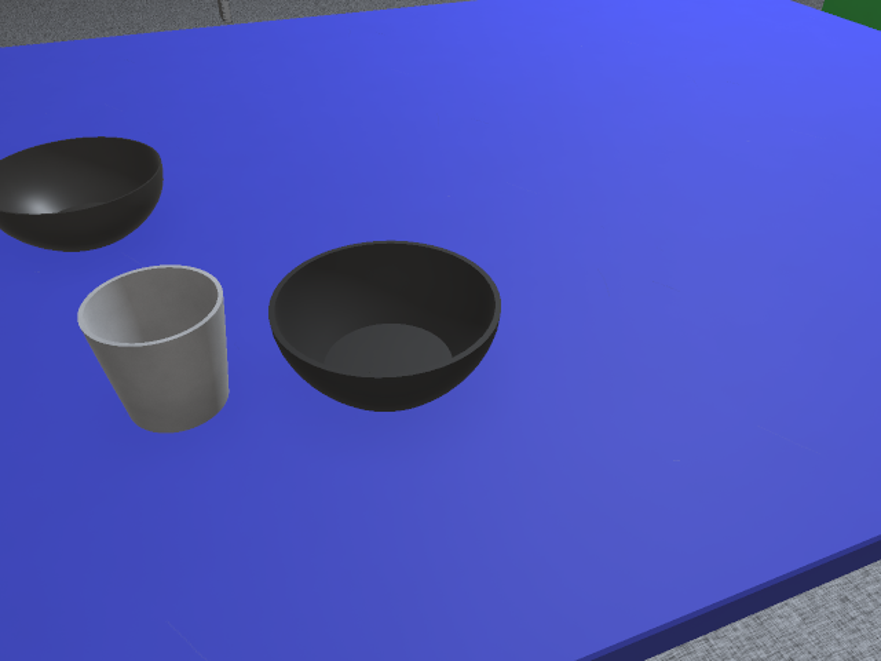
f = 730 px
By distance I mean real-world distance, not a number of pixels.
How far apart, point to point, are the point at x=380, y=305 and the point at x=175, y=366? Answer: 168 millimetres.
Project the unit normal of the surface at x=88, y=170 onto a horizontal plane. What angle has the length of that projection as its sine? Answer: 59°.
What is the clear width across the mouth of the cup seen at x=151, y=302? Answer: 79 millimetres.
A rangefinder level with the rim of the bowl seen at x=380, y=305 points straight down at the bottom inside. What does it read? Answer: 54 millimetres.
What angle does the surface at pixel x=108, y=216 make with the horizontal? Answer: 80°.
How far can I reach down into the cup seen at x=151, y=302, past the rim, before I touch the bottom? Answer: 74 millimetres.
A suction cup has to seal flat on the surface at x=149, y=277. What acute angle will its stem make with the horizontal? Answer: 7°.
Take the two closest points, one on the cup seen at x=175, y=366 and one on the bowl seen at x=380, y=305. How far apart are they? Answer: 27 millimetres.
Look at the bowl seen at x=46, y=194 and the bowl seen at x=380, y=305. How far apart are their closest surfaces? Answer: 197 millimetres.
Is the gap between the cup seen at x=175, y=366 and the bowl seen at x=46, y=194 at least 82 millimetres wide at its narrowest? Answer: Yes.
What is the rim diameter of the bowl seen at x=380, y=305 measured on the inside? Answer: 145 millimetres.
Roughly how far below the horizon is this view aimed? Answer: 38°.
